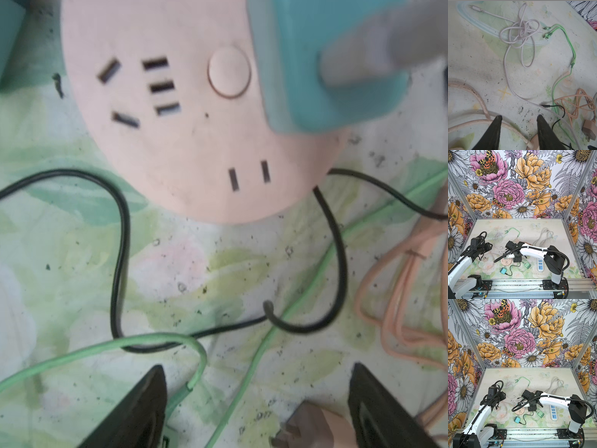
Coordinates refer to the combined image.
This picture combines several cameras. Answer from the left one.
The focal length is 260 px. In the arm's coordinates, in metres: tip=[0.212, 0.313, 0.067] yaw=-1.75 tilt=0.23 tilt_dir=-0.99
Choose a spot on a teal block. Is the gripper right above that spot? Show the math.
Teal block: pixel (327, 80)
Where the gripper would land: (238, 295)
Offset right in the image ≈ 0.010 m
Offset up in the image ≈ 0.088 m
Image right, in the arm's axes = (cos(yaw), sin(yaw)) = (cos(-1.75), sin(-1.75)) = (-0.178, -0.984)
Image up, in the arm's axes = (-sin(yaw), cos(yaw)) = (0.984, -0.178)
Move = offset right · image right + offset up · image up = 0.010 · (-0.178, -0.984) + 0.088 · (0.984, -0.178) = (0.085, -0.026) m
Goal = tip + move = (0.212, 0.313) + (0.085, -0.026) = (0.297, 0.287) m
Length of the move = √(0.085² + (-0.026)²) = 0.089 m
Lined up (within 0.02 m)? 0.089 ≥ 0.02, so no
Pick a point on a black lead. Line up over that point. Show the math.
Black lead: pixel (125, 245)
Where the gripper would land: (238, 295)
Offset right in the image ≈ -0.054 m
Offset up in the image ≈ 0.034 m
Image right, in the arm's axes = (cos(yaw), sin(yaw)) = (cos(-1.75), sin(-1.75)) = (-0.178, -0.984)
Image up, in the arm's axes = (-sin(yaw), cos(yaw)) = (0.984, -0.178)
Move = offset right · image right + offset up · image up = -0.054 · (-0.178, -0.984) + 0.034 · (0.984, -0.178) = (0.043, 0.047) m
Goal = tip + move = (0.212, 0.313) + (0.043, 0.047) = (0.255, 0.360) m
Length of the move = √(0.043² + 0.047²) = 0.064 m
Lined up to begin with (within 0.02 m)? 0.064 ≥ 0.02, so no
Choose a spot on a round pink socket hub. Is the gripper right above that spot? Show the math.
Round pink socket hub: pixel (200, 148)
Where the gripper would land: (238, 295)
Offset right in the image ≈ -0.015 m
Offset up in the image ≈ 0.076 m
Image right, in the arm's axes = (cos(yaw), sin(yaw)) = (cos(-1.75), sin(-1.75)) = (-0.178, -0.984)
Image up, in the arm's axes = (-sin(yaw), cos(yaw)) = (0.984, -0.178)
Move = offset right · image right + offset up · image up = -0.015 · (-0.178, -0.984) + 0.076 · (0.984, -0.178) = (0.077, 0.001) m
Goal = tip + move = (0.212, 0.313) + (0.077, 0.001) = (0.289, 0.314) m
Length of the move = √(0.077² + 0.001²) = 0.077 m
Lined up (within 0.02 m)? 0.077 ≥ 0.02, so no
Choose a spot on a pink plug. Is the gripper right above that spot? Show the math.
Pink plug: pixel (313, 430)
Where the gripper would land: (238, 295)
Offset right in the image ≈ 0.045 m
Offset up in the image ≈ -0.087 m
Image right, in the arm's axes = (cos(yaw), sin(yaw)) = (cos(-1.75), sin(-1.75)) = (-0.178, -0.984)
Image up, in the arm's axes = (-sin(yaw), cos(yaw)) = (0.984, -0.178)
Move = offset right · image right + offset up · image up = 0.045 · (-0.178, -0.984) + (-0.087) · (0.984, -0.178) = (-0.094, -0.029) m
Goal = tip + move = (0.212, 0.313) + (-0.094, -0.029) = (0.118, 0.284) m
Length of the move = √((-0.094)² + (-0.029)²) = 0.098 m
Lined up (within 0.02 m)? 0.098 ≥ 0.02, so no
